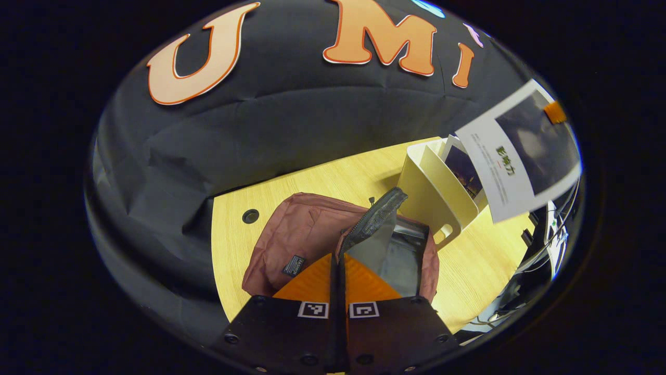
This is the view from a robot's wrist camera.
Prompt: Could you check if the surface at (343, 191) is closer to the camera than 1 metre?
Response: Yes

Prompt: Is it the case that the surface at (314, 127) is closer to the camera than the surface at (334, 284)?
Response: No

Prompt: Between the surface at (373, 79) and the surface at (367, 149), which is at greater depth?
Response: The surface at (367, 149)

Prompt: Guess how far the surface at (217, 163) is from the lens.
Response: Approx. 0.404 metres

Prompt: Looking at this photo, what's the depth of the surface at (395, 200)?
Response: Approx. 0.164 metres

